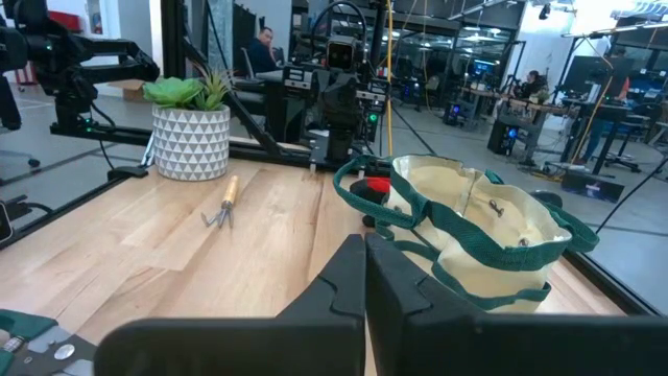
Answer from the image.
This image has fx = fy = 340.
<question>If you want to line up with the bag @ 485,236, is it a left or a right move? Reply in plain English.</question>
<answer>Right, I think.</answer>
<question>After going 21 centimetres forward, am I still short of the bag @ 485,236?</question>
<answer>No.</answer>
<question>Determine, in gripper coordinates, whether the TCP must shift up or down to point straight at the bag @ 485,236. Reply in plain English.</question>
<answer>Move the gripper down.</answer>
